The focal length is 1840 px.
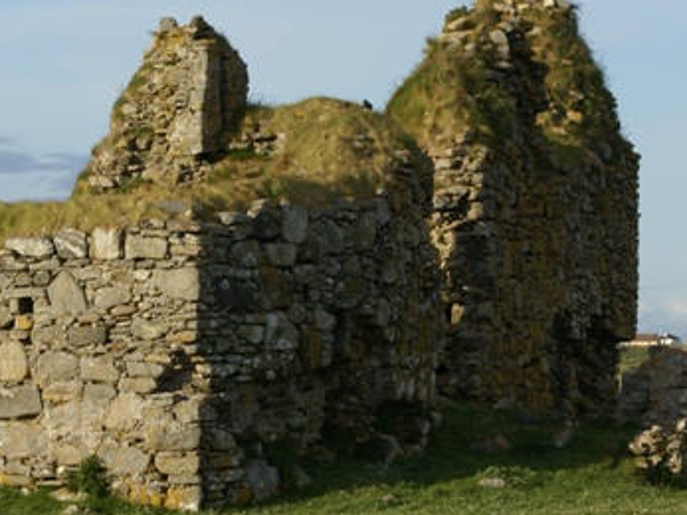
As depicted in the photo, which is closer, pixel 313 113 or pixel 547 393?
pixel 313 113

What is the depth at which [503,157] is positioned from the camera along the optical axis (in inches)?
1065

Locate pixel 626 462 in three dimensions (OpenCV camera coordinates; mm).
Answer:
(3219, 2339, 21555)

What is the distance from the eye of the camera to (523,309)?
27956 mm

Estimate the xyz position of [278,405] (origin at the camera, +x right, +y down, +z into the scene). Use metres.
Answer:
(-0.70, 1.58, 19.85)

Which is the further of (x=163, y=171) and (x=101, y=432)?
(x=163, y=171)

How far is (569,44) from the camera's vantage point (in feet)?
105

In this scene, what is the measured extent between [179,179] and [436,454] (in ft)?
18.2

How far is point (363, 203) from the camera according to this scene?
69.7ft

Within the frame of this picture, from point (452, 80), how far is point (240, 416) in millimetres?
9590

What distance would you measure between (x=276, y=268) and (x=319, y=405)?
1945 mm

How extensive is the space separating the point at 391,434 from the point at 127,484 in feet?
14.4

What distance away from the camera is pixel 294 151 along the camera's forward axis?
22.8 meters

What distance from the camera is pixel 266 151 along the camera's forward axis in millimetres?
24279

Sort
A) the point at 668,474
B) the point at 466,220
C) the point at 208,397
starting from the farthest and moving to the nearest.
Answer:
the point at 466,220 → the point at 668,474 → the point at 208,397

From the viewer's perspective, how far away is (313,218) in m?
20.3

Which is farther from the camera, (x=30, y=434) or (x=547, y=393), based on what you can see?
(x=547, y=393)

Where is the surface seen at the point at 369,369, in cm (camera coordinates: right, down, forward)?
(30, 131, 2173)

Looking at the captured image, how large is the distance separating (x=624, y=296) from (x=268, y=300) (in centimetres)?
1540

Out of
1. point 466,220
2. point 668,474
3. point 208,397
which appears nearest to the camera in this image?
point 208,397

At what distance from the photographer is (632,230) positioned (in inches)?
1344

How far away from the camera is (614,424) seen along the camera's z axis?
24.5 m

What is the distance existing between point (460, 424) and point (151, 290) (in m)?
5.93
